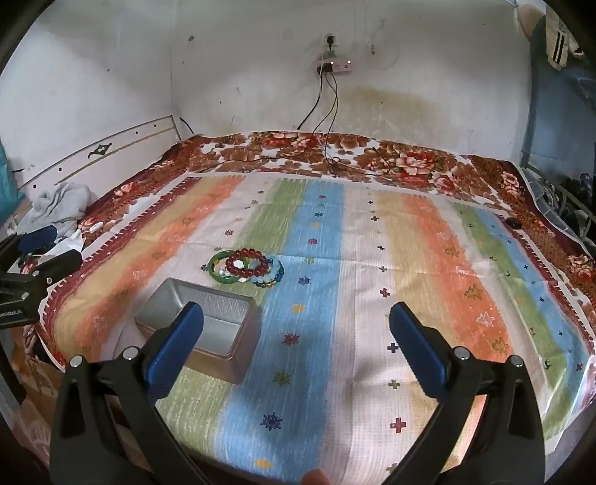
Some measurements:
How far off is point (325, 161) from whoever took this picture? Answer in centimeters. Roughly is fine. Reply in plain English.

Point (325, 161) is at a depth of 93 centimeters.

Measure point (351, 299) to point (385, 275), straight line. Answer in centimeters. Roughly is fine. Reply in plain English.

As the crow flies, point (351, 299) to point (385, 275) is 9 centimeters.

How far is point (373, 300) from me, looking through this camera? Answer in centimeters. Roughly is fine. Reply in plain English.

The distance between the lens and point (373, 300) is 35 centimeters.

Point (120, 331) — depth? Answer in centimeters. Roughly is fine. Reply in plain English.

The range from the camera to point (120, 331) is 26 centimeters.

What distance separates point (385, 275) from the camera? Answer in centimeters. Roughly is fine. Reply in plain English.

In camera coordinates, point (385, 275) has a depth of 40 centimeters.

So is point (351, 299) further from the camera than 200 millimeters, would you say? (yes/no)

yes

